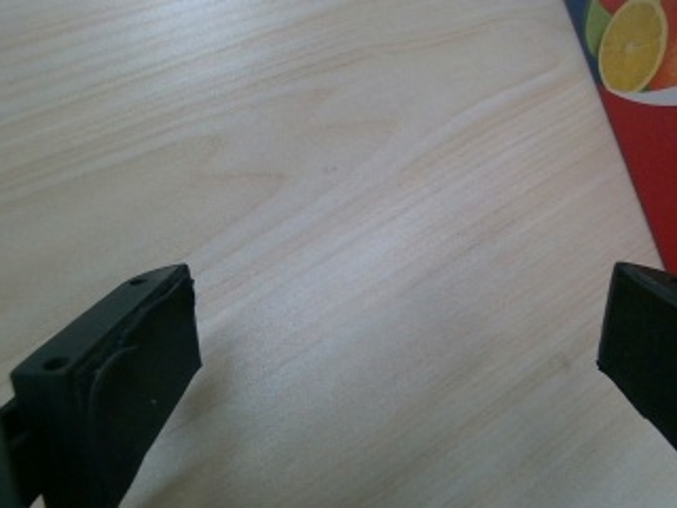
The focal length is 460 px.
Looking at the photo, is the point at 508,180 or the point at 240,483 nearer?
the point at 240,483

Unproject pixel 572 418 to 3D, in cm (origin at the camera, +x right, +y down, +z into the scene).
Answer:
(6.1, 4.3, 11.7)

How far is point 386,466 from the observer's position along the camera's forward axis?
0.358ft

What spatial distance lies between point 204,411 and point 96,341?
0.053m

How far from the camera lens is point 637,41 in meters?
0.144

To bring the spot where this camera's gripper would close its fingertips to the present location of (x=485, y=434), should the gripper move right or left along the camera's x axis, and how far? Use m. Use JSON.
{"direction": "right", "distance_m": 0.024}

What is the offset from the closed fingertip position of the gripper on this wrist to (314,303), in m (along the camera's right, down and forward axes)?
(-0.020, 0.006, 0.011)

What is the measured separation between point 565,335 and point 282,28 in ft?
0.450

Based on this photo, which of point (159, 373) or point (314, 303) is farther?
point (314, 303)

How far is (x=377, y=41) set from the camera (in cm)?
16.5

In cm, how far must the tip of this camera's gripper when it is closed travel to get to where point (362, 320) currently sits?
1.6

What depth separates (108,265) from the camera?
12.4 centimetres

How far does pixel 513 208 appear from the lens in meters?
0.142

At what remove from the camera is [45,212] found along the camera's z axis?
12.8 cm

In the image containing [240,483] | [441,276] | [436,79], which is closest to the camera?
[240,483]

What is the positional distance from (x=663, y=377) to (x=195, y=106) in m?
0.140

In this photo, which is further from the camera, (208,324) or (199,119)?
(199,119)

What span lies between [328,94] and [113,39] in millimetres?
74

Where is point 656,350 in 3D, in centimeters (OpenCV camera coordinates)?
(5.5, 1.7, 7.6)

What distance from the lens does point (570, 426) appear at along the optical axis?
116mm

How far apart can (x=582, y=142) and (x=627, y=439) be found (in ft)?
0.313

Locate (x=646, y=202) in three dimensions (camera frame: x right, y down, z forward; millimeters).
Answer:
(100, -17, 144)

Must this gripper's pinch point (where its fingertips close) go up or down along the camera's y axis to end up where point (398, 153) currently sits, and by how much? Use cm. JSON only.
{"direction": "up", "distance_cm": 4.0}

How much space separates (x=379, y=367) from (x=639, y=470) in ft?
0.234

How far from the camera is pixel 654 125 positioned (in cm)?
13.9

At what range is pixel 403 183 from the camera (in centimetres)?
14.2

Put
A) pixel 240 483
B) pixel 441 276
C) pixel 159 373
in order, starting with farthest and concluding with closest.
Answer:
pixel 441 276
pixel 240 483
pixel 159 373
